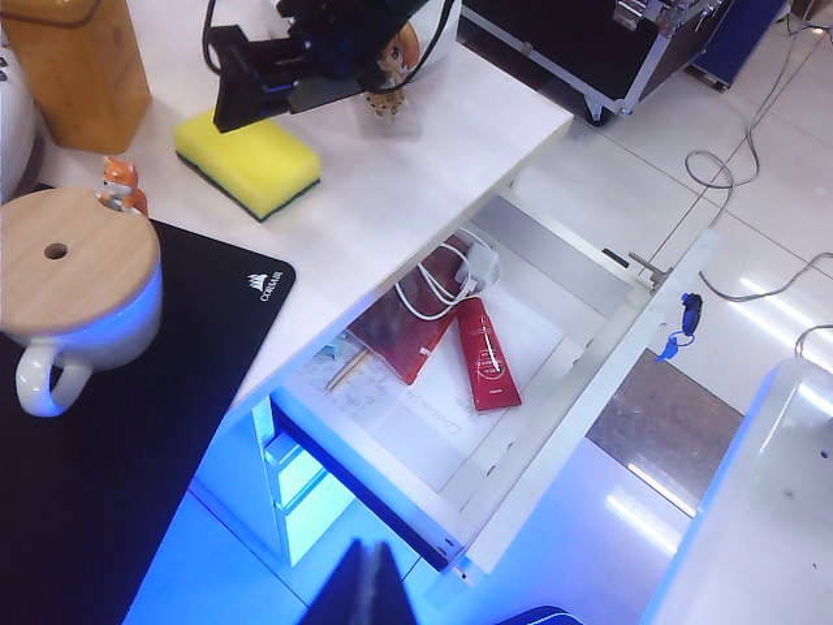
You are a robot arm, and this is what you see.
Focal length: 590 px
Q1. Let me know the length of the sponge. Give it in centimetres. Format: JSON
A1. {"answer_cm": 10.5}

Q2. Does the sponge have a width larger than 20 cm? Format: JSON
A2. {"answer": false}

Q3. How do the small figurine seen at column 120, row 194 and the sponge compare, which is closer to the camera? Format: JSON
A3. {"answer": "small figurine"}

